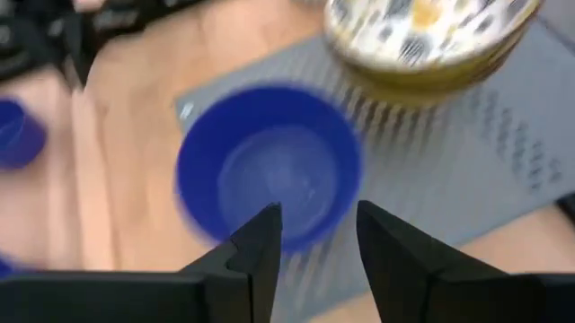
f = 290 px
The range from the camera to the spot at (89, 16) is 13.0in.
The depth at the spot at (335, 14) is 7.7in.
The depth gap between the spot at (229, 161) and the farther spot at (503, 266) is 2.9in.
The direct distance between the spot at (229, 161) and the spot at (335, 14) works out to 5.1in.
